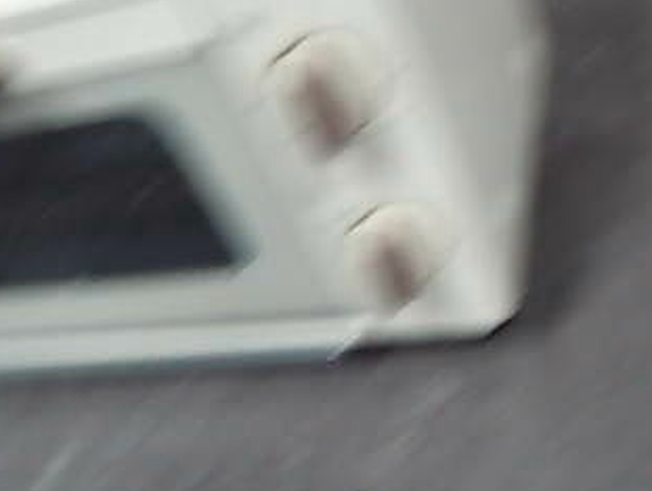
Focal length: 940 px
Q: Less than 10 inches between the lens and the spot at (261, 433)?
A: No
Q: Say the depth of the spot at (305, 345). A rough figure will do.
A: Roughly 16 inches.
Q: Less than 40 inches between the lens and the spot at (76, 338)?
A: Yes
